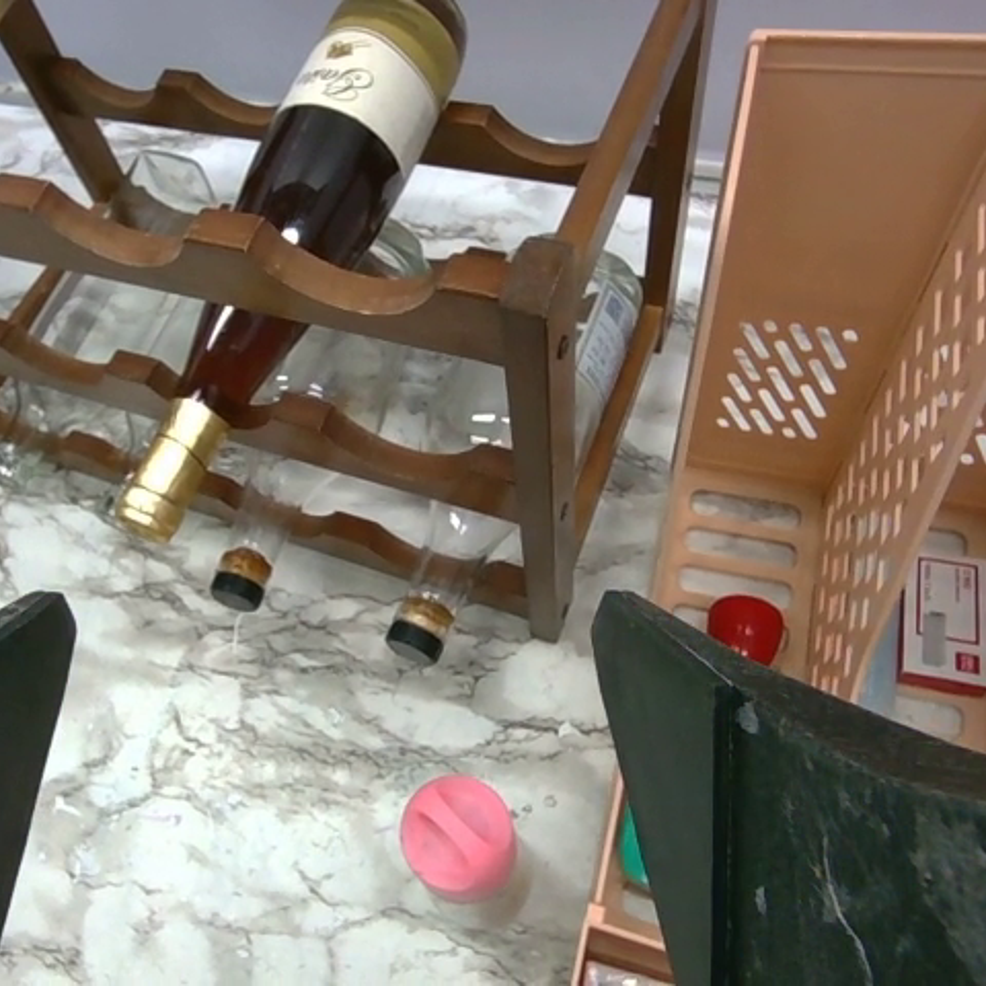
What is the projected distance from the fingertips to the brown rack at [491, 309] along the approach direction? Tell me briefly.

Still 0.138m.

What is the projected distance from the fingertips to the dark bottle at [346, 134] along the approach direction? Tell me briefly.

Still 0.330m.

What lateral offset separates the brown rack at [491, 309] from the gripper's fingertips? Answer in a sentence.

It comes to 0.044m right.

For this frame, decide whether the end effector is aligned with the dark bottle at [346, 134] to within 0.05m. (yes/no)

No

